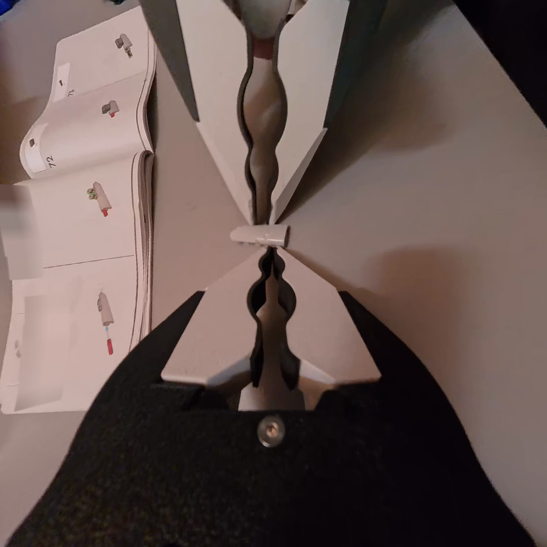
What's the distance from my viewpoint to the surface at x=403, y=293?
Maybe 132 mm.
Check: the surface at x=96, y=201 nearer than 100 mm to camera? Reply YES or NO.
NO.
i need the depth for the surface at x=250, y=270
The camera is 111 mm from the surface at x=250, y=270.
